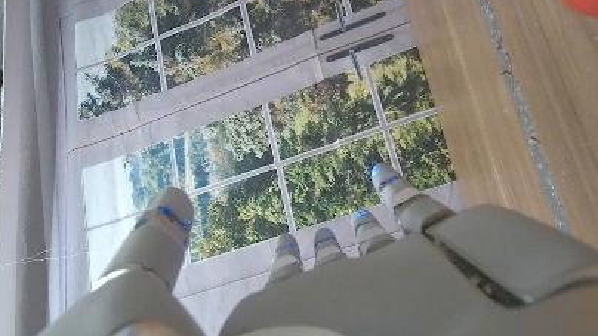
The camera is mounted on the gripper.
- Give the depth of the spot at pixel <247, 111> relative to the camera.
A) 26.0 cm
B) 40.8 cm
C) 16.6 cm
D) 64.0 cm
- D)
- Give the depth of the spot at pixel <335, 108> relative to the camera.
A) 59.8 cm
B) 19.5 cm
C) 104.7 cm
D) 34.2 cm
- A)
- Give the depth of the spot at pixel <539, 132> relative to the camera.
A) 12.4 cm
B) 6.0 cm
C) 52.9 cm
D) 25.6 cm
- D)
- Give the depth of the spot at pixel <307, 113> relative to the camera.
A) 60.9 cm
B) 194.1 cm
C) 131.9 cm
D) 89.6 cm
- A)
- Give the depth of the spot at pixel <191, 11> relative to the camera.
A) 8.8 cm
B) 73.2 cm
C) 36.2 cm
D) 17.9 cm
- B)
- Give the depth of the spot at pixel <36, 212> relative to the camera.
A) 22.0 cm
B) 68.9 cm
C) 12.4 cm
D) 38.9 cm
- B)
